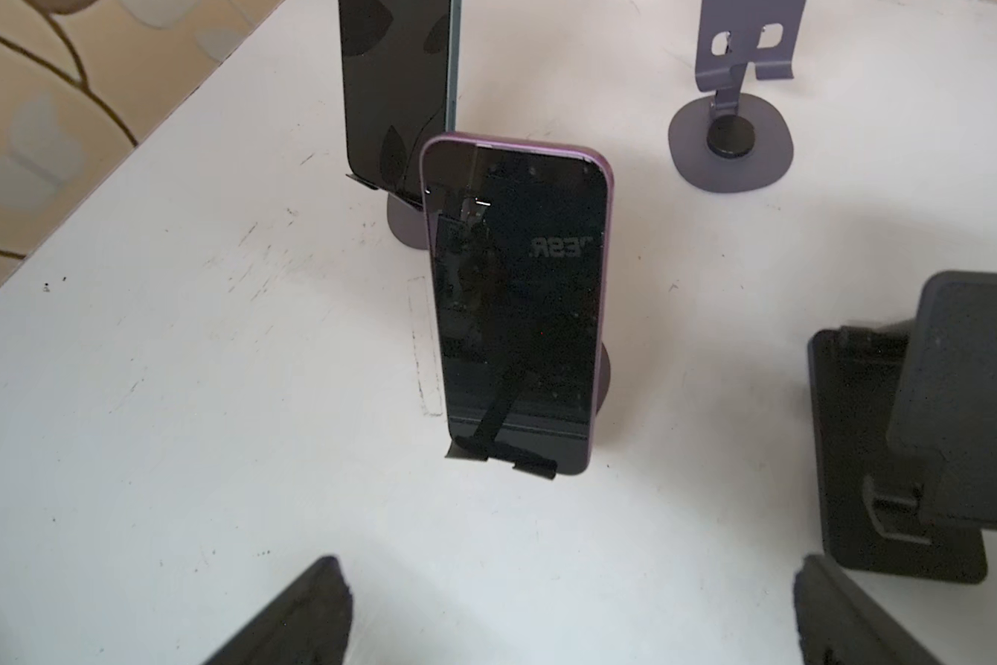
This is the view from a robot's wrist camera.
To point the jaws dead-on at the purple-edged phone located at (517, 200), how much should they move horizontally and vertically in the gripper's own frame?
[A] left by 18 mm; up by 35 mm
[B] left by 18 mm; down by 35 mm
A
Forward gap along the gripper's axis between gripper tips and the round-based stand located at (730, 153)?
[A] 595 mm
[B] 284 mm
B
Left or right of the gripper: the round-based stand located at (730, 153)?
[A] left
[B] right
B
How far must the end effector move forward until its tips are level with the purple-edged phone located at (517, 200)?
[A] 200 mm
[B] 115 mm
B
